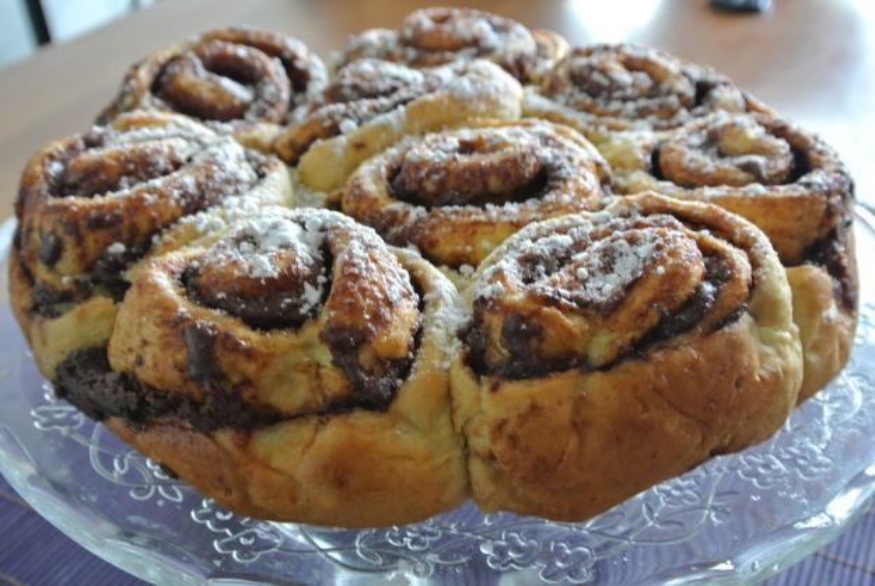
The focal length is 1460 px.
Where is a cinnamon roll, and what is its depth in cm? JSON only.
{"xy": [289, 373], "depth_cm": 33.9}
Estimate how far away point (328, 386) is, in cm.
33.9
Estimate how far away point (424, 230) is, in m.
0.378
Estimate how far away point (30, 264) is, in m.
0.392
